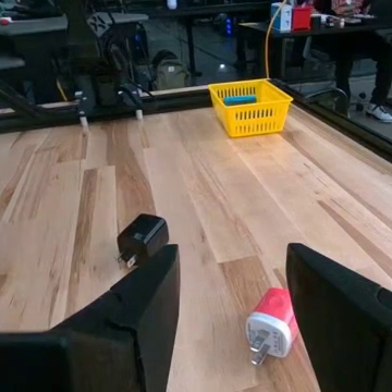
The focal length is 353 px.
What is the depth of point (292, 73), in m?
3.379
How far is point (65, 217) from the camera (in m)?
0.412
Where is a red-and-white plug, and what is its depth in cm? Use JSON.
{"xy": [270, 325], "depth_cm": 22.0}
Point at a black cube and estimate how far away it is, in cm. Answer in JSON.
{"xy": [142, 236], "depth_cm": 31.2}
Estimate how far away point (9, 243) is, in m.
0.373
